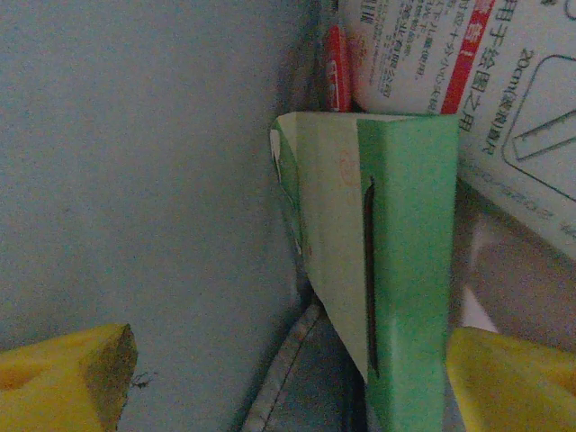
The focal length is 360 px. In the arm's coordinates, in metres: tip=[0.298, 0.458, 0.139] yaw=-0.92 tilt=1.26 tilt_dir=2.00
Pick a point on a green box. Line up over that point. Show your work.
Green box: pixel (378, 261)
Going straight down, the gripper lands at: (377, 325)
Offset right in the image ≈ 0.001 m
Offset up in the image ≈ 0.021 m
Image right, in the arm's axes = (cos(yaw), sin(yaw)) = (cos(-0.92), sin(-0.92)) = (0.606, -0.796)
Image up, in the arm's axes = (-sin(yaw), cos(yaw)) = (0.796, 0.606)
Move = offset right × image right + offset up × image up = 0.001 × (0.606, -0.796) + 0.021 × (0.796, 0.606) = (0.017, 0.012) m
Goal = tip + move = (0.298, 0.458) + (0.017, 0.012) = (0.315, 0.470) m
Distance to move = √(0.017² + 0.012²) = 0.021 m
Lined up to begin with (within 0.02 m)? 0.021 ≥ 0.02, so no
